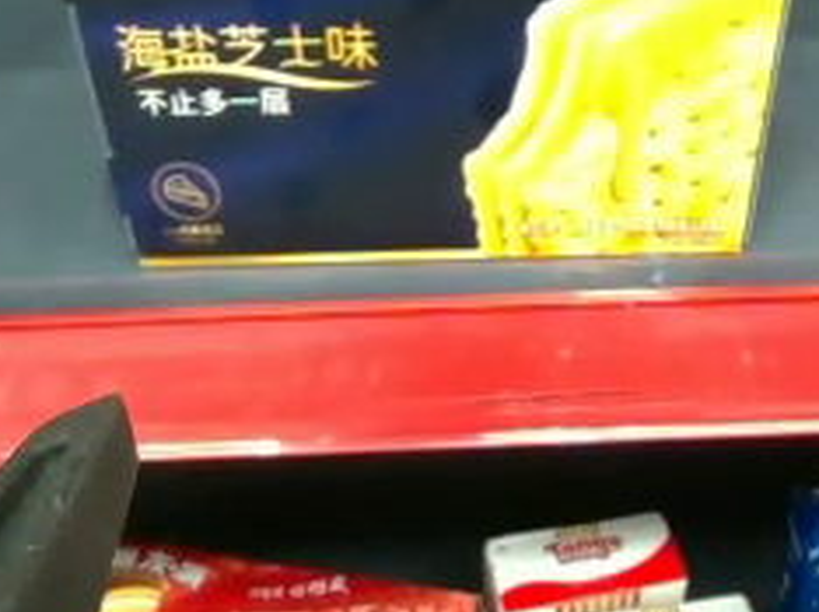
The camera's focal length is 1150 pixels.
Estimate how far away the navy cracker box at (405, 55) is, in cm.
27.5
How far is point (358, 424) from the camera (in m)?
0.327
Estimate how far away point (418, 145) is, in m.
0.287
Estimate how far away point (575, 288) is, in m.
0.318
